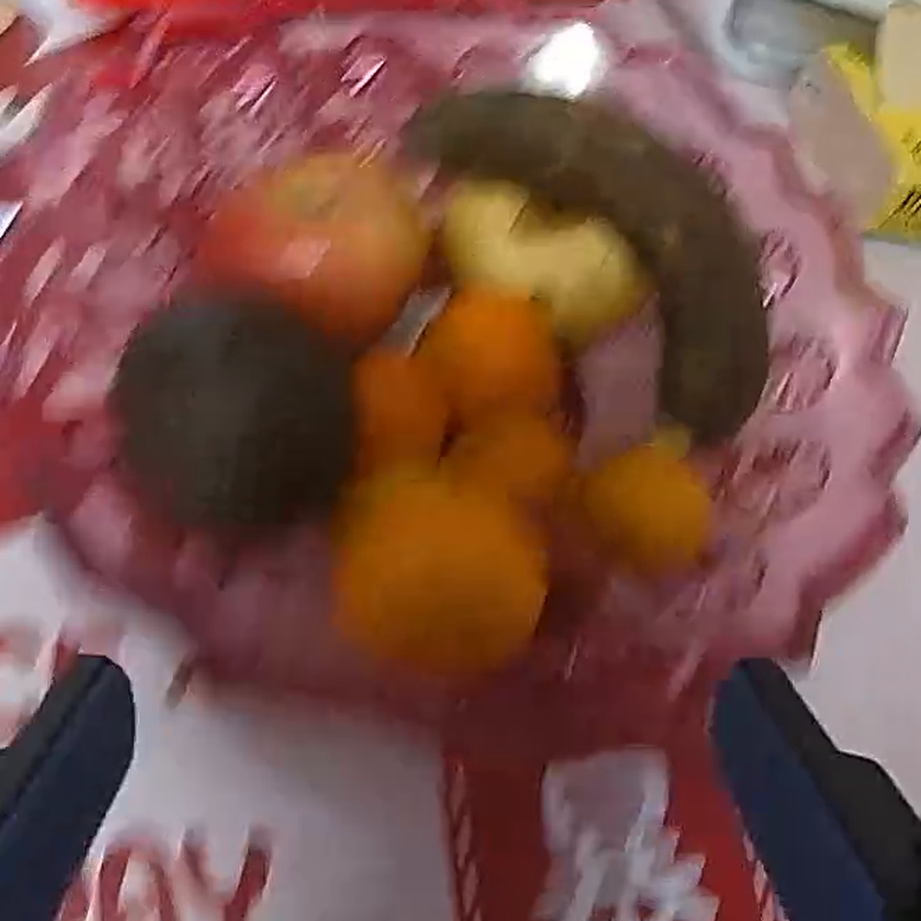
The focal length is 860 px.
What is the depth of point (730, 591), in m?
0.20
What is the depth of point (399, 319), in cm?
25.0
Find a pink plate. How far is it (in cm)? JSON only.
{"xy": [166, 112], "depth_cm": 26.0}
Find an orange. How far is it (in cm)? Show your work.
Location: (491, 344)
Opposite edges: (427, 362), (556, 345)
Span in the image = sqrt((556 - 427)^2 + (362 - 345)^2) = 130 px
Physical span: about 3.7 cm
Depth = focal length * physical span / span in the image = 860 * 3.7 / 130 = 24.5 cm
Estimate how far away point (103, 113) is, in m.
0.24
